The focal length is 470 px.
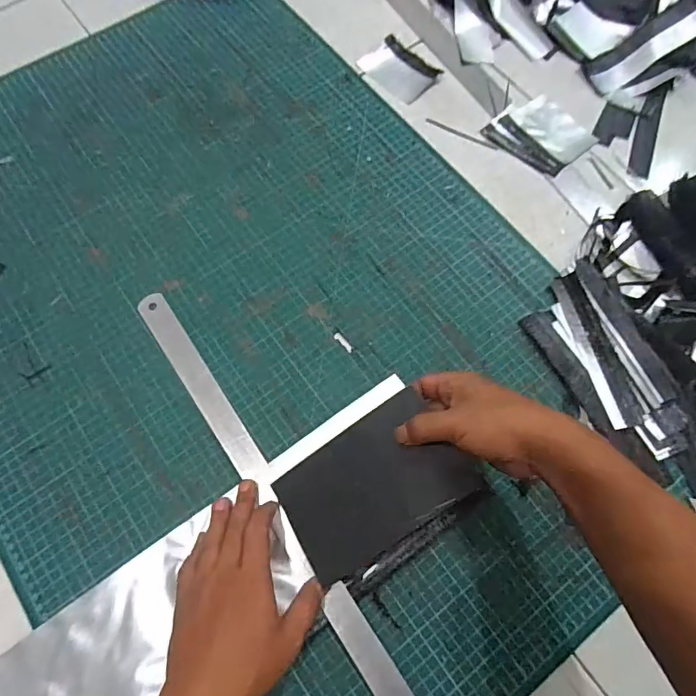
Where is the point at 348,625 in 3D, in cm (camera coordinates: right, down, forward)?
(0.0, 23.1, 39.5)

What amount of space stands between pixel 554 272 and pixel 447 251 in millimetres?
118

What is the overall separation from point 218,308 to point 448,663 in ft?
1.29

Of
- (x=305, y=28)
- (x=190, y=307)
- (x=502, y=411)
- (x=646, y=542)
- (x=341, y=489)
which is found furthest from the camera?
(x=305, y=28)

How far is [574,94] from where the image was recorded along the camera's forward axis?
0.61m

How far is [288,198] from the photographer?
0.55 meters

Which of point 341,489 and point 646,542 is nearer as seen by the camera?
point 646,542

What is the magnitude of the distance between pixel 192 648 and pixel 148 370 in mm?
259

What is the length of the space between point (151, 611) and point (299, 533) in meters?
0.14

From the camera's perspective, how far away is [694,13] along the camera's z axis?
0.59 m

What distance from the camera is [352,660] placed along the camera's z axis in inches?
15.46

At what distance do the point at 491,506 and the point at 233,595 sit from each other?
235mm

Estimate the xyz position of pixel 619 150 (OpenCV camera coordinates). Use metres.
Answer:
(0.333, -0.242, 0.581)

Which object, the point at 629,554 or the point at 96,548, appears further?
the point at 96,548

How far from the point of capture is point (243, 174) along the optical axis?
56.3 centimetres

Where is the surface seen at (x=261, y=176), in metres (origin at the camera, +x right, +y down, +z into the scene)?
(-0.103, -0.205, 0.564)

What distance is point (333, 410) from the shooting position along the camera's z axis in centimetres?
46.5

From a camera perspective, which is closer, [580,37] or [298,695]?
[298,695]

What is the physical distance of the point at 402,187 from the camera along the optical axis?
1.837 feet

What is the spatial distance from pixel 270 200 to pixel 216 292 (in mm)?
130

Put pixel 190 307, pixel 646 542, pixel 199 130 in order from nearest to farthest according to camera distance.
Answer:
pixel 646 542
pixel 190 307
pixel 199 130

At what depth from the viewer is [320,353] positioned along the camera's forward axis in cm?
48.8

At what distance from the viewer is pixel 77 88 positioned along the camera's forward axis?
611mm
